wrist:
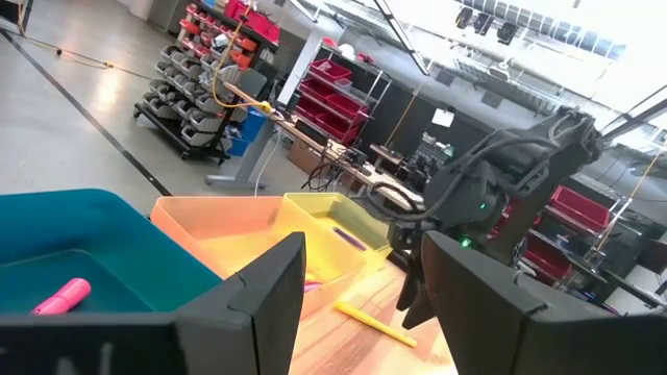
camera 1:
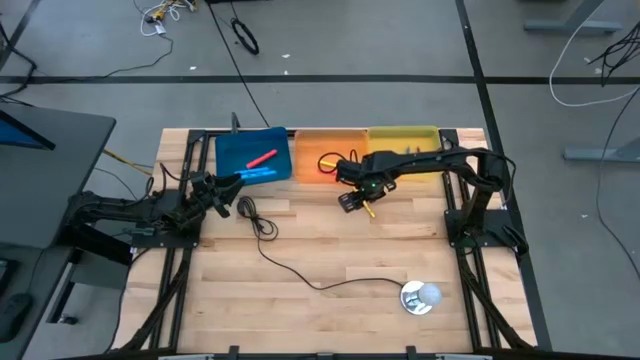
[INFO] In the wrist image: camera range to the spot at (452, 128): 4.87 m.
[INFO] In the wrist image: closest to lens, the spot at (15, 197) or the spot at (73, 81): The spot at (15, 197).
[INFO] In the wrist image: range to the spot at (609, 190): 3.98 m.
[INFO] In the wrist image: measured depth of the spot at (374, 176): 2.26 m.
